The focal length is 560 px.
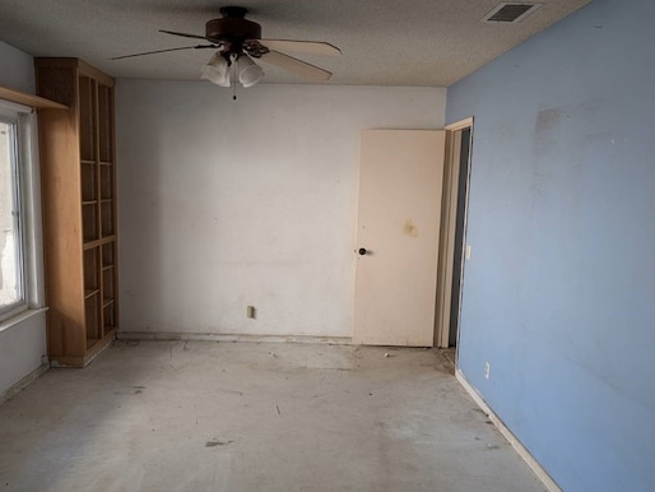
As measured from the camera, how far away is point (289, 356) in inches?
201

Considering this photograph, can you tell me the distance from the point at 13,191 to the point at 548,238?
12.1 ft

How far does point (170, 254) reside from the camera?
5.39m

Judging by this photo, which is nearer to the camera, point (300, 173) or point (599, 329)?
point (599, 329)

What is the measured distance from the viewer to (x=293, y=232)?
5454 millimetres

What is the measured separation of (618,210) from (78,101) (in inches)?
147

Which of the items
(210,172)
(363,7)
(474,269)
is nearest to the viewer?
(363,7)

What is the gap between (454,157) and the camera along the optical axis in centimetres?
532

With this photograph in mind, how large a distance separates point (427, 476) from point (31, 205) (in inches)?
134

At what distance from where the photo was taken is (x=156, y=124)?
5249 millimetres

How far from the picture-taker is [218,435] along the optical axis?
3417 millimetres

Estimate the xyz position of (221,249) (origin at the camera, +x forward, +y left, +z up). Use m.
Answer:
(5.43, 1.04, -0.03)

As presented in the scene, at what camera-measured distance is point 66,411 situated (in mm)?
3662

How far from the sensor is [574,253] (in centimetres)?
278

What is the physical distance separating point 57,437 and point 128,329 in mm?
2208

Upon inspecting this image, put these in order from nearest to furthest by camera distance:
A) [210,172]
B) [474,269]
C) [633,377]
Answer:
[633,377] < [474,269] < [210,172]

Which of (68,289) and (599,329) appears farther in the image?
(68,289)

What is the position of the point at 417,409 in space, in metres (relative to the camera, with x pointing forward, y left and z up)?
(3.97, -0.63, -1.16)

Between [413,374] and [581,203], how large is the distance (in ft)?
7.97

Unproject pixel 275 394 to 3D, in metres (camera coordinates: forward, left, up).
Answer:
(4.15, 0.39, -1.11)

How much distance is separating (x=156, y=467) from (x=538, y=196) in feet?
8.48

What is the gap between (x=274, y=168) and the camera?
5.37 metres

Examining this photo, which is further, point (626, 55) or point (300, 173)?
point (300, 173)
